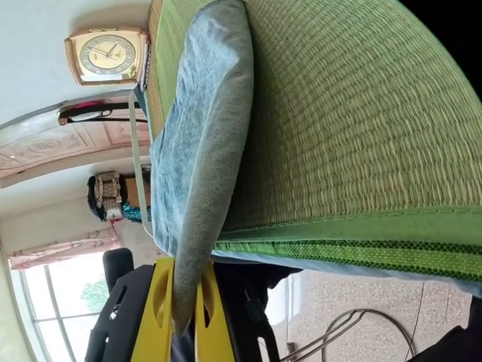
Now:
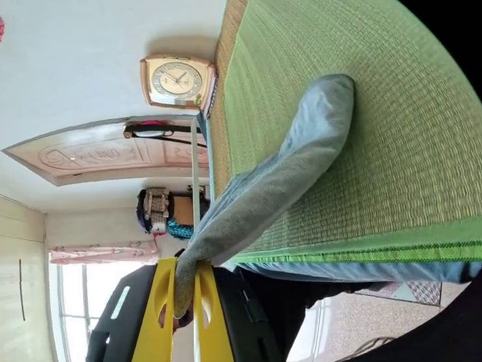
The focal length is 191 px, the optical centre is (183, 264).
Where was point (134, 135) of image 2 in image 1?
[70, 120]
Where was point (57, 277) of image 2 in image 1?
[21, 283]
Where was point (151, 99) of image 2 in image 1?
[82, 78]
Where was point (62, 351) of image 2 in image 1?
[43, 358]
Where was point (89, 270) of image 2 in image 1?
[52, 269]
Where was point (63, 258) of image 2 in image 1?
[23, 263]
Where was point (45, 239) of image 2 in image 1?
[2, 245]
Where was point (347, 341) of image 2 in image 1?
[320, 314]
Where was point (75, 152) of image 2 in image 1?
[14, 149]
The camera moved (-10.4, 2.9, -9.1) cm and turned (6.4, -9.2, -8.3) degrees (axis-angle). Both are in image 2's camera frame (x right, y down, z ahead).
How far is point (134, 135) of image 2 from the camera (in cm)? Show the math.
Match in image 1: (70, 120)
Lens distortion: too large to triangulate
Depth by eye ≈ 141.9 cm
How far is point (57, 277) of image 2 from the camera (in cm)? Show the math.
Match in image 1: (21, 283)
Lens distortion: too large to triangulate
Depth by eye ≈ 398.5 cm
